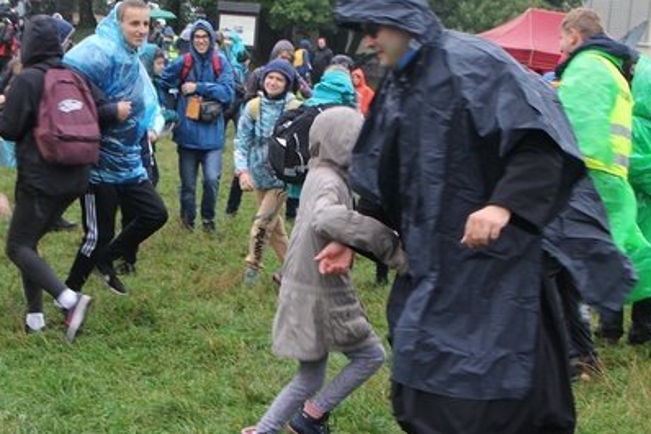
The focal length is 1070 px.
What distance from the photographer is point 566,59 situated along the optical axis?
5.89 m

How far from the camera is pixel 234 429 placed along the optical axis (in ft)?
16.6

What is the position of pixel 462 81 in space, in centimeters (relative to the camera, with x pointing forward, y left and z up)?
(384, -48, 48)

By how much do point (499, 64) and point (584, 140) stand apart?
177 centimetres

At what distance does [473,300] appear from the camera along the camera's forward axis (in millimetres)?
3812

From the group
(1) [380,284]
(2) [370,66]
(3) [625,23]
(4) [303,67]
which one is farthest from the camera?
(3) [625,23]

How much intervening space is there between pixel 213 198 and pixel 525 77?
6.47 metres

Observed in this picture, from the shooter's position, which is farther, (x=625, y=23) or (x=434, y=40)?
(x=625, y=23)

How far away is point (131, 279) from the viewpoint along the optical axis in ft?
26.5

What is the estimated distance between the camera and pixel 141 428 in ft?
16.5

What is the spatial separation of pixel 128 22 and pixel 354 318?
3.29 meters

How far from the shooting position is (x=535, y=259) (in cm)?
386

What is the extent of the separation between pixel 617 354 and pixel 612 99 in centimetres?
190

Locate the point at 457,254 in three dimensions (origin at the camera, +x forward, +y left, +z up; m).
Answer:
(3.83, -0.46, -0.13)

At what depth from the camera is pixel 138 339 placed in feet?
21.3

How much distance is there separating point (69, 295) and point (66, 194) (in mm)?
618

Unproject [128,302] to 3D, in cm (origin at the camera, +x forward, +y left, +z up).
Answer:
(718, 134, -58)

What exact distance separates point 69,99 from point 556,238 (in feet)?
10.4

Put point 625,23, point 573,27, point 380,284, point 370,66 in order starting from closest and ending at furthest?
1. point 573,27
2. point 380,284
3. point 370,66
4. point 625,23

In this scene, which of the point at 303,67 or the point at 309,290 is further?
the point at 303,67

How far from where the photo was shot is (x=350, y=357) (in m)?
4.73

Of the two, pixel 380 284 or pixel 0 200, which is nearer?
pixel 0 200

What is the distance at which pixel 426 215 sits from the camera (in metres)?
3.90
